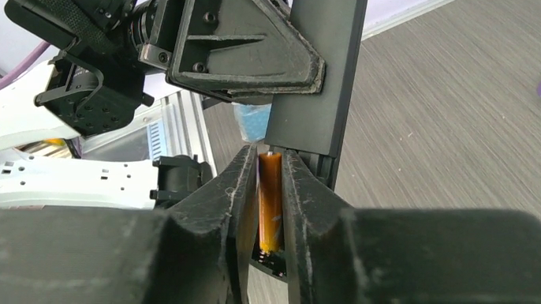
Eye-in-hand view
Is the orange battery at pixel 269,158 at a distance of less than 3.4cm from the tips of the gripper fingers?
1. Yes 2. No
1
